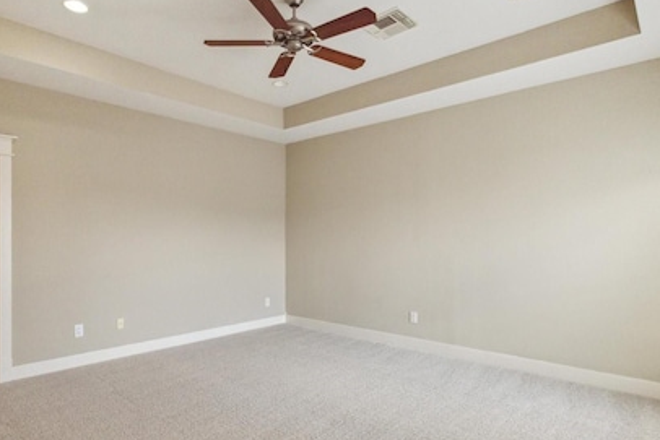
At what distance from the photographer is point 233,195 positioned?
5.57 metres

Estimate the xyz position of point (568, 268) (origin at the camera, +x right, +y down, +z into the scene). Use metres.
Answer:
(2.15, 0.46, 3.89)

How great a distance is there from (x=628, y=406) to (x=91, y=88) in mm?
5302

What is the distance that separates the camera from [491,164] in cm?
440

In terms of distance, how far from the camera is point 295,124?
17.7 feet

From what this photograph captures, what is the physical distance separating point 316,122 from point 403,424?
11.8 feet

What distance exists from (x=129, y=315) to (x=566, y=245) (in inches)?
176

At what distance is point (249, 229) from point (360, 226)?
1.55m

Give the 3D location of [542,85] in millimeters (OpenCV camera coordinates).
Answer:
(1966, -1239, 4109)

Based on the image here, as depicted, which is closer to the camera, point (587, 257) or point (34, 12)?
point (34, 12)

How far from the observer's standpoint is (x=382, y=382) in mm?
3681

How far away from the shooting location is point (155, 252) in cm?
473

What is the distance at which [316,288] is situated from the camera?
5830 mm

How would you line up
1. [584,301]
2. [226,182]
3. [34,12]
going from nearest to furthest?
[34,12] → [584,301] → [226,182]

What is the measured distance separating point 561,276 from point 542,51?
77.1 inches

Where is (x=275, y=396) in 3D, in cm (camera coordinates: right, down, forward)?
(-45, 145, 328)

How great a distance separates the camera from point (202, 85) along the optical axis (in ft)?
15.1

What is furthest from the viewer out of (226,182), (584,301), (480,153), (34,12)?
(226,182)

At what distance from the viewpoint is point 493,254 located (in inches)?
171

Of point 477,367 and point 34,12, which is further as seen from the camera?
point 477,367

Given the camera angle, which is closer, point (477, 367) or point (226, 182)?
point (477, 367)

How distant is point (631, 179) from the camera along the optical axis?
3621 millimetres

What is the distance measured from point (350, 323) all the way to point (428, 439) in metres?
2.81
